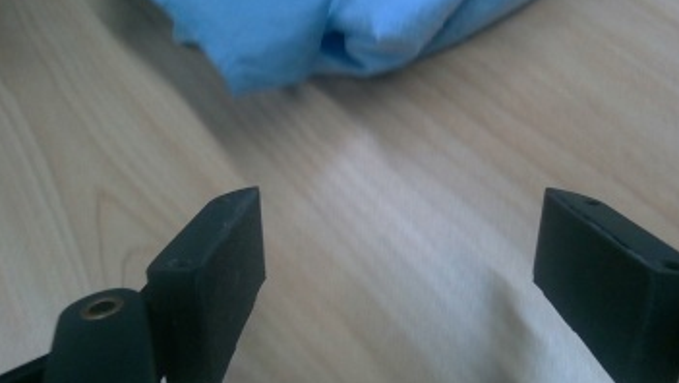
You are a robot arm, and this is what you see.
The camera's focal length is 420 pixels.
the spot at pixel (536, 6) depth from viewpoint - 173 millimetres
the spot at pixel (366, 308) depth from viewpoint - 126 millimetres
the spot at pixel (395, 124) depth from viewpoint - 154 millimetres
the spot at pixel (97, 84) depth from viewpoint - 186 millimetres
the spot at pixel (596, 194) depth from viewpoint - 131 millimetres
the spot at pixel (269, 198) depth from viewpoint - 148 millimetres
